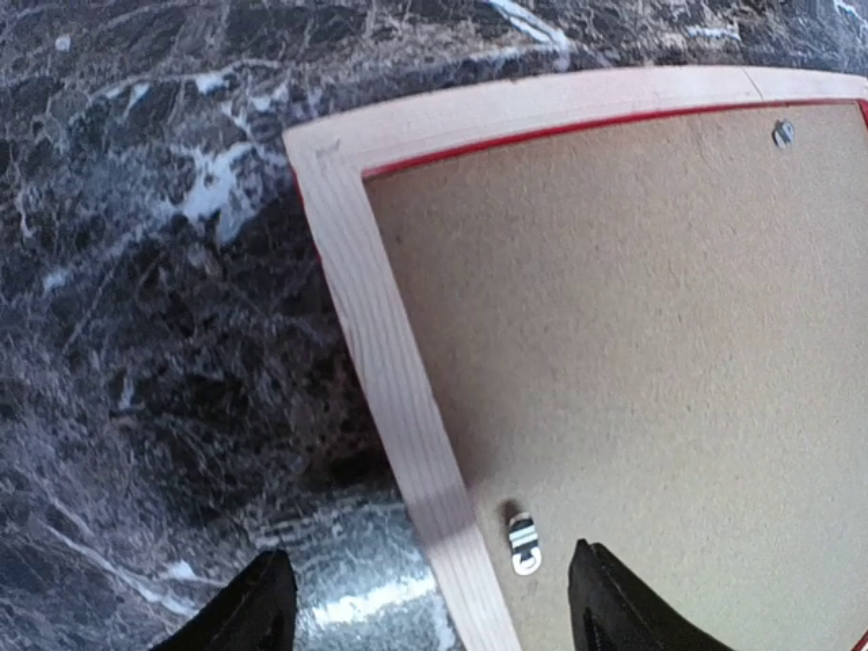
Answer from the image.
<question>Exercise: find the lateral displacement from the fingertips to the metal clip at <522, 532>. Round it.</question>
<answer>Looks like 0.03 metres to the right.</answer>
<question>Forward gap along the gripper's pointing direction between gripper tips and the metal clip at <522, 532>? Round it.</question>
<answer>It's 0.03 metres.</answer>
